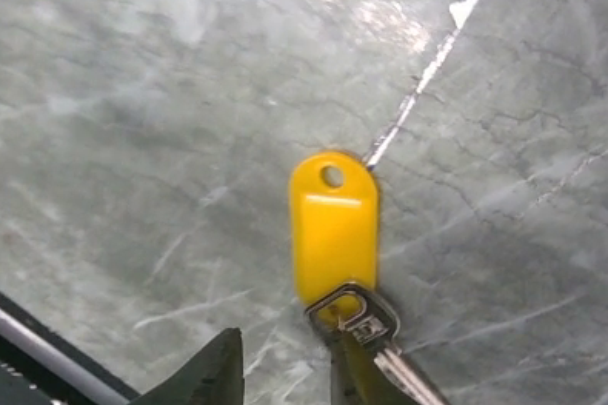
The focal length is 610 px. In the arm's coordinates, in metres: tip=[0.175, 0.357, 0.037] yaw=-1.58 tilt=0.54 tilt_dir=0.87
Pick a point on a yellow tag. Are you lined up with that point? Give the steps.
Yellow tag: at (333, 188)
Going straight down, the gripper lands at: (315, 304)
Error right in the image ≈ 0.004 m
Error up in the image ≈ 0.034 m
Image right, in the arm's axes = (cos(yaw), sin(yaw)) = (cos(-1.58), sin(-1.58)) = (-0.009, -1.000)
Image up, in the arm's axes = (-sin(yaw), cos(yaw)) = (1.000, -0.009)
Move = error right × image right + error up × image up = 0.004 × (-0.009, -1.000) + 0.034 × (1.000, -0.009) = (0.034, -0.004) m
Goal = tip + move = (0.175, 0.357) + (0.034, -0.004) = (0.209, 0.353) m
Distance to move = √(0.034² + (-0.004)²) = 0.034 m
Lined up (within 0.02 m)? 0.034 ≥ 0.02, so no
